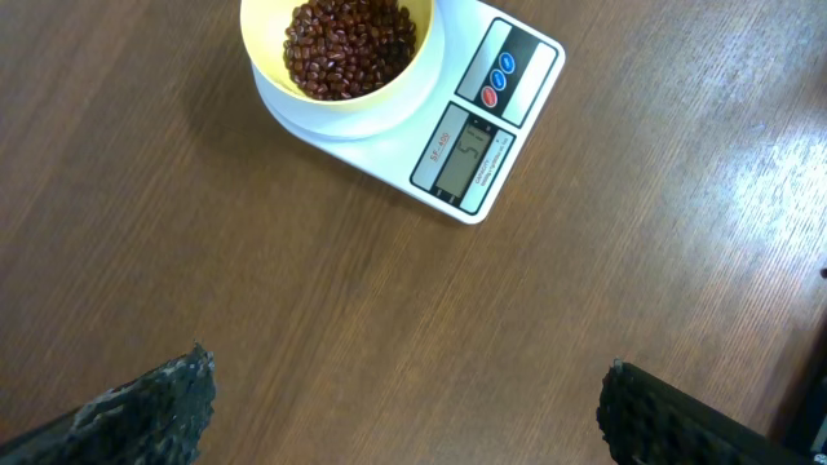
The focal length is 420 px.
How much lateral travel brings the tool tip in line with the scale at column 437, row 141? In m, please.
Best guess: 0.017 m to the right.
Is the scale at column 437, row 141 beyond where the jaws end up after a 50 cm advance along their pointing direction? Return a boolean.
false
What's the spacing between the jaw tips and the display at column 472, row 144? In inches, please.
9.4 in in a straight line.
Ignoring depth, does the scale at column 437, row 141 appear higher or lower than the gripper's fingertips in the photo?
In the photo, the scale at column 437, row 141 appears higher than the gripper's fingertips.
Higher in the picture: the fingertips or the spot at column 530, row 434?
In the picture, the fingertips appear higher than the spot at column 530, row 434.
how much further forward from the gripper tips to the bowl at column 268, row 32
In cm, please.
Estimated 23.6 cm.
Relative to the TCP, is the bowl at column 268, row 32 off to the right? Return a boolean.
false
